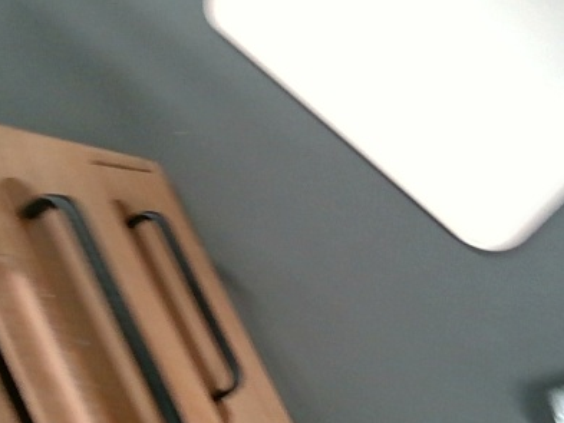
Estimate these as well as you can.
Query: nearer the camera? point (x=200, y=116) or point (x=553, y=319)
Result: Point (x=553, y=319).
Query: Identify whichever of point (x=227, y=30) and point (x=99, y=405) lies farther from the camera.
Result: Point (x=227, y=30).
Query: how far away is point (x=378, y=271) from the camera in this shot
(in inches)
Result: 21.0 inches.
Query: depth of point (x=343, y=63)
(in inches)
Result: 21.2 inches.
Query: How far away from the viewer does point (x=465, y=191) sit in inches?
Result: 20.1 inches.
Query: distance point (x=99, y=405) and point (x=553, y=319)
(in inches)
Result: 15.5 inches.
